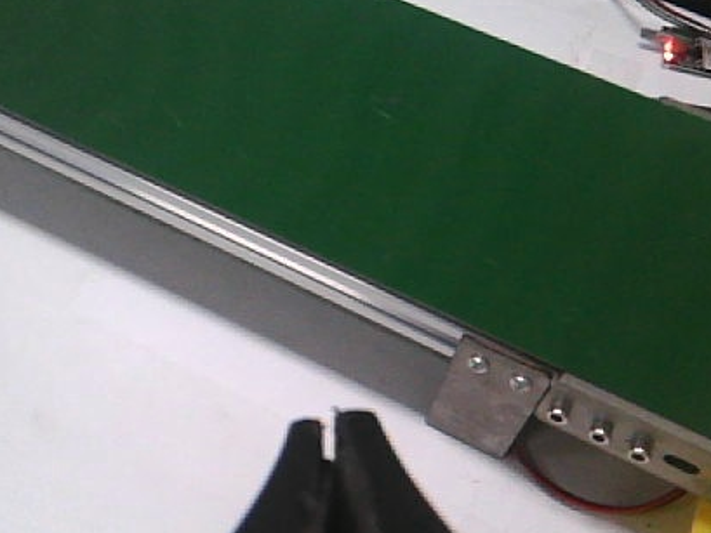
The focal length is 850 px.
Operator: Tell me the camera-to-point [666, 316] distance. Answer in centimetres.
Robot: 31.0 cm.
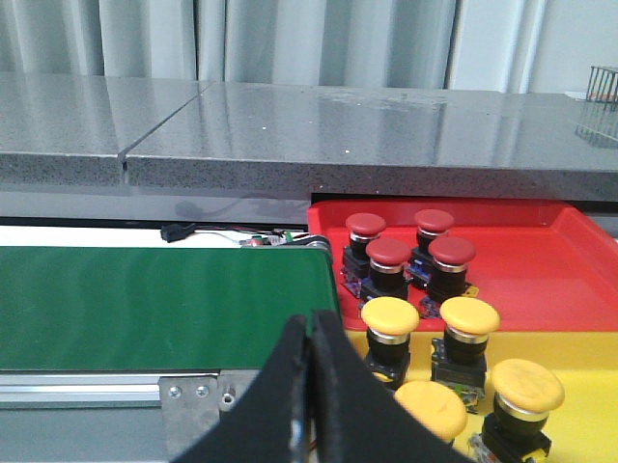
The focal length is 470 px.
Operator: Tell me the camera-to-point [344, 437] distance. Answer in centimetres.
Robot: 6.6 cm.
